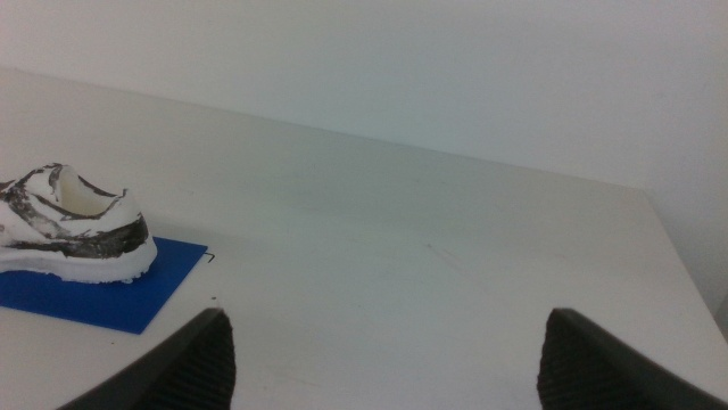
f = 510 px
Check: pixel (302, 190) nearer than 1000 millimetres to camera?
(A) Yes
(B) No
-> A
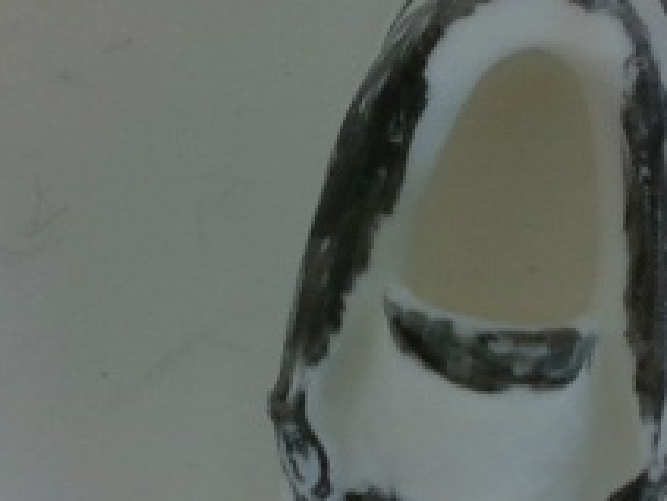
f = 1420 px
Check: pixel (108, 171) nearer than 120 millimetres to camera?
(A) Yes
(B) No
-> B
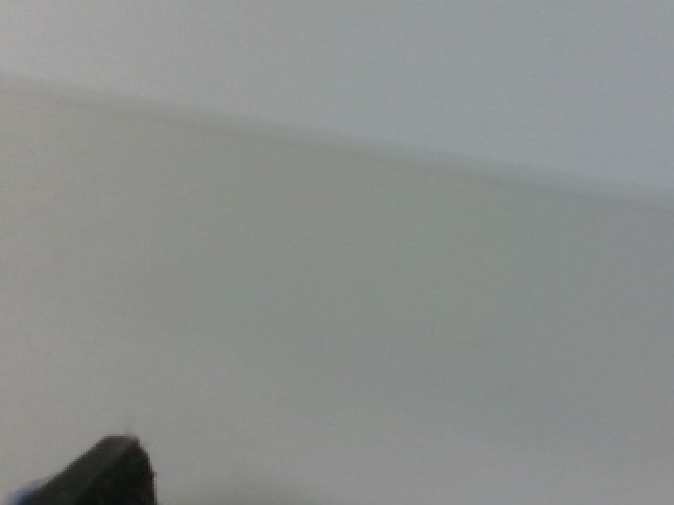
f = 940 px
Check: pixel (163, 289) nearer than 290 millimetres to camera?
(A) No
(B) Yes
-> A
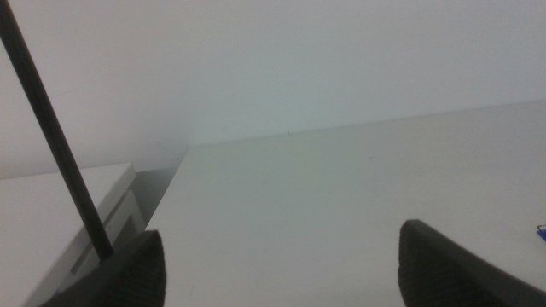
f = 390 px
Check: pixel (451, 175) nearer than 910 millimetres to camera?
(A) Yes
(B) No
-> A
